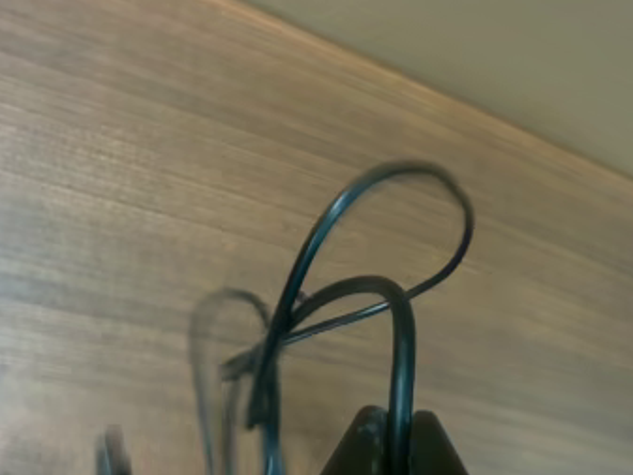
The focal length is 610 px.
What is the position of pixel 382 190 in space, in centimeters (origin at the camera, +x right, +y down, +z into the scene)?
(4.8, -3.3, 43.1)

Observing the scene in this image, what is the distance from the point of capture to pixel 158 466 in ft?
1.08

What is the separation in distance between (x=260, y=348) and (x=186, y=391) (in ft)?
0.15

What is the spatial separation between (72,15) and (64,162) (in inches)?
4.06

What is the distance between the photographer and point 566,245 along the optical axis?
0.47 metres

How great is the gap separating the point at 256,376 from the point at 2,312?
5.26 inches

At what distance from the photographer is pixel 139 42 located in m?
0.41

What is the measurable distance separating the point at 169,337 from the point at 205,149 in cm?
12.1

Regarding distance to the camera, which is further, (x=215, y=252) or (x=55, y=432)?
(x=215, y=252)

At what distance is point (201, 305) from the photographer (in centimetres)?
36.6

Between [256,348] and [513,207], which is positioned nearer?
[256,348]

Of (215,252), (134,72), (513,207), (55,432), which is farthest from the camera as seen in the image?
(513,207)

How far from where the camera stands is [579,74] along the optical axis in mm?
430

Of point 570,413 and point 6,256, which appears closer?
point 6,256

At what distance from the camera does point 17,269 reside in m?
0.34

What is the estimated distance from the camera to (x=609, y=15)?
0.38 meters

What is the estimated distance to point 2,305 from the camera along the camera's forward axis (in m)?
0.34

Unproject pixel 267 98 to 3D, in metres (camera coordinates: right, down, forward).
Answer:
(-0.032, -0.096, 0.428)

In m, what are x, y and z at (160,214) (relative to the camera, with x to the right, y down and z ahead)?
(-0.091, -0.014, 0.377)

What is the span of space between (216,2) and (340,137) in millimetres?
130

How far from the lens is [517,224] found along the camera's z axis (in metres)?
0.46

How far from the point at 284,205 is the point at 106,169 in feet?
0.35

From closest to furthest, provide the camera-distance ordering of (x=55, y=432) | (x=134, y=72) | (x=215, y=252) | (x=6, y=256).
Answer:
(x=55, y=432) < (x=6, y=256) < (x=215, y=252) < (x=134, y=72)
